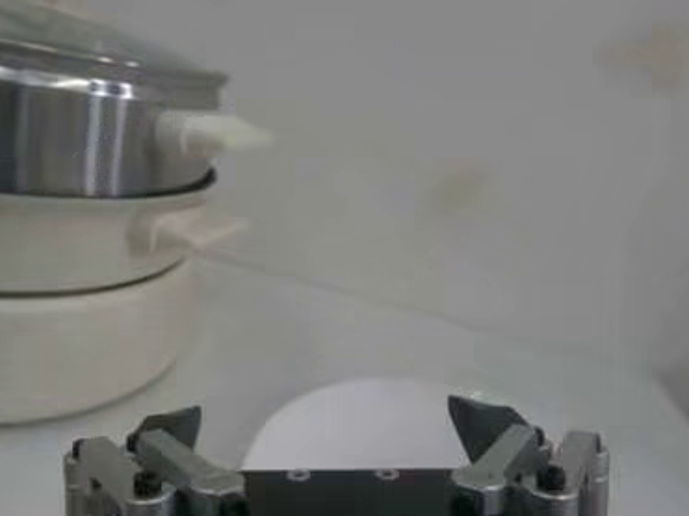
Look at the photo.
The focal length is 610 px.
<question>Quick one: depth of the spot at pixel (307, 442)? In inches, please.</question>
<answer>15.4 inches from the camera.</answer>
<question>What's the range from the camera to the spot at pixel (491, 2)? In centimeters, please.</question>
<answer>62.0 centimeters or so.</answer>
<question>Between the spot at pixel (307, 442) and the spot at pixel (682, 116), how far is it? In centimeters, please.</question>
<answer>I'd say 50.0 centimeters.</answer>
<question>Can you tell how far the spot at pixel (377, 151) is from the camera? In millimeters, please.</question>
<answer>The camera is 670 millimeters from the spot at pixel (377, 151).</answer>
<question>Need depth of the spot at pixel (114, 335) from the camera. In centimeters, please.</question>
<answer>Around 37.4 centimeters.</answer>
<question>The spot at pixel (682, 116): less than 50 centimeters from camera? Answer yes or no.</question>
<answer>No</answer>
